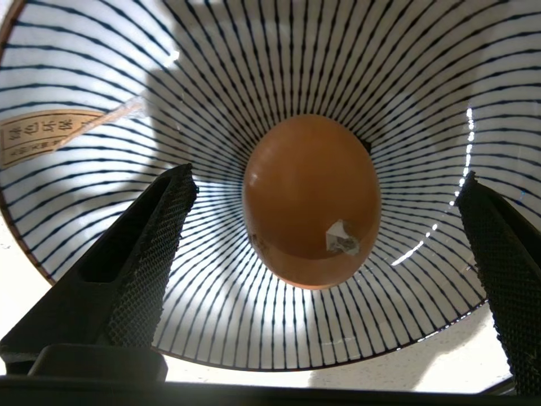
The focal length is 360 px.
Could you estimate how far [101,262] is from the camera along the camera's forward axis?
0.280ft

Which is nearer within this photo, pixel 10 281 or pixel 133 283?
pixel 133 283

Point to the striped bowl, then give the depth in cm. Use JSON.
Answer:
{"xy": [522, 84], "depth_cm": 10.9}

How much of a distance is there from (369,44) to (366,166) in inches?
1.60

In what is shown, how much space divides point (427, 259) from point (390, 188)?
4.2cm

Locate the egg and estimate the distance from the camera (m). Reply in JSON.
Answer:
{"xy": [311, 199], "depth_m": 0.097}

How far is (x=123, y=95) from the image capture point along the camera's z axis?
0.113m

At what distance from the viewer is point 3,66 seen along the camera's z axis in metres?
0.094

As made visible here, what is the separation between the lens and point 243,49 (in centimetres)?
11.1

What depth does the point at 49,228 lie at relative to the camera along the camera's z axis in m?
0.130

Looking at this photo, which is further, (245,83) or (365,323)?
(365,323)

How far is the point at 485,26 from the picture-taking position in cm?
10.3

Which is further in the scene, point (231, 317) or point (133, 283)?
point (231, 317)

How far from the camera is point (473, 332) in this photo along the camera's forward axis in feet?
0.748

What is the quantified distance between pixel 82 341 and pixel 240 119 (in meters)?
0.081

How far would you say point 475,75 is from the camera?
0.113 meters

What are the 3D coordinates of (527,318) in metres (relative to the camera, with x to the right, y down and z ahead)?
(0.059, 0.027, 0.080)

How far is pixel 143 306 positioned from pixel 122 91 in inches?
2.55

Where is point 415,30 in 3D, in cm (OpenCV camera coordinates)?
(4.4, -5.3, 10.8)
